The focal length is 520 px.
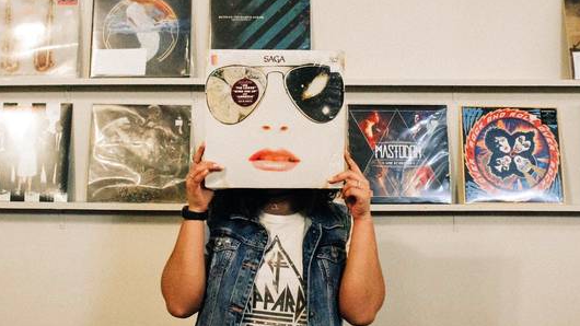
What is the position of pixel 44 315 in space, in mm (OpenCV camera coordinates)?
(-887, 550, 1879)

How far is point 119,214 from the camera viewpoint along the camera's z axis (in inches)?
74.7

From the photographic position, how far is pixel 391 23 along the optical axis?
1.94 m

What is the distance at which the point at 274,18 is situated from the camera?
1.88 m

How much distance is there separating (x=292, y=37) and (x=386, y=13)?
376 mm

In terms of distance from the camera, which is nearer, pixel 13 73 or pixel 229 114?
pixel 229 114

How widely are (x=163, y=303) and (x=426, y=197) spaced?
3.35 feet

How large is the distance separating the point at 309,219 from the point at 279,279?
171 millimetres

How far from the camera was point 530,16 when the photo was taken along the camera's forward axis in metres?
1.95

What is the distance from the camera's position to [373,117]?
1885mm

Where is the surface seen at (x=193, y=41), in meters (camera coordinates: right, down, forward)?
(-0.36, -0.46, 1.92)

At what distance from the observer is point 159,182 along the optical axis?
185cm

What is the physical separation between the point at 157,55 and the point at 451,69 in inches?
43.1

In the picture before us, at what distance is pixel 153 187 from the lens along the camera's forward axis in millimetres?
1845

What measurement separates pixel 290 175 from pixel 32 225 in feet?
3.86

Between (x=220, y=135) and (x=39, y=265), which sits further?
(x=39, y=265)

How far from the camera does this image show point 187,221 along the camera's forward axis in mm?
1295

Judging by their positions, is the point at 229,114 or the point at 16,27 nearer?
the point at 229,114

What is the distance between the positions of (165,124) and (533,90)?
137cm

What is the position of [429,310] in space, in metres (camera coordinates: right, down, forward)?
(0.50, 0.53, 1.89)

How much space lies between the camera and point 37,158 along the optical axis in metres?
1.86
